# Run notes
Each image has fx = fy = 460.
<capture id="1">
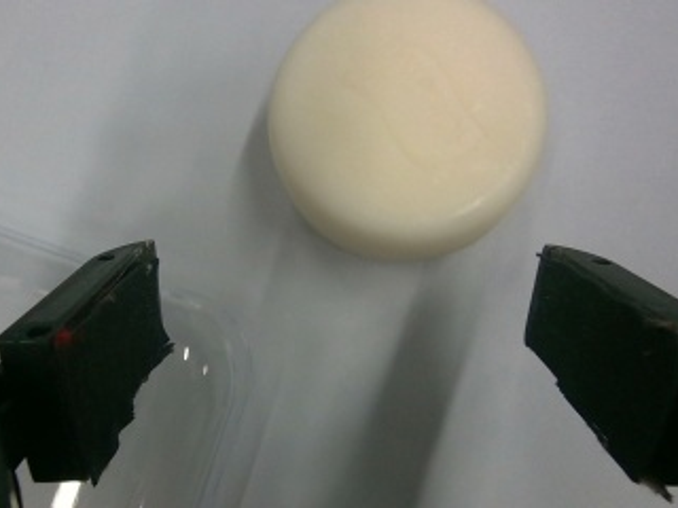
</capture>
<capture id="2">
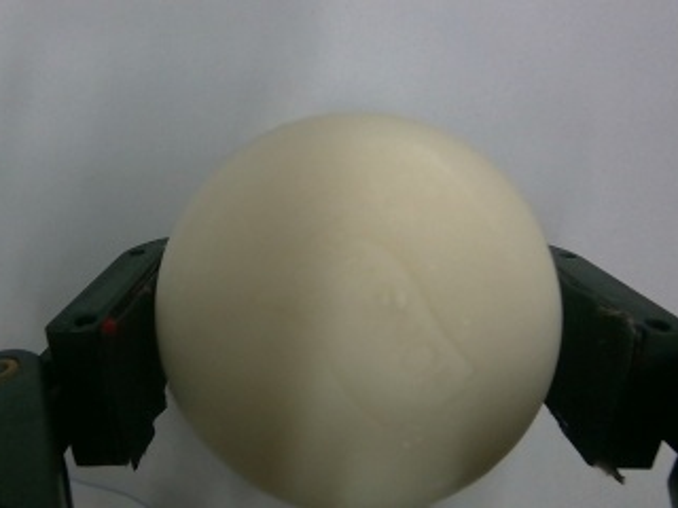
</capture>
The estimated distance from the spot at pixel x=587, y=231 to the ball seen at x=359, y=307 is 7.3 centimeters.
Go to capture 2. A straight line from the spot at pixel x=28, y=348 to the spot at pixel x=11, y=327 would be 0.6 centimeters long.
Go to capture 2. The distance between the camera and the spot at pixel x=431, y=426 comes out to 6.7 centimeters.
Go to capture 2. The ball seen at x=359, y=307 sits 6.5 centimeters from the camera.
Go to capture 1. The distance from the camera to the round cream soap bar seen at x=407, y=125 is 10.3 centimeters.
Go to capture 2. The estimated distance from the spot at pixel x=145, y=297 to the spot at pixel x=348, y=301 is 3.6 centimeters.
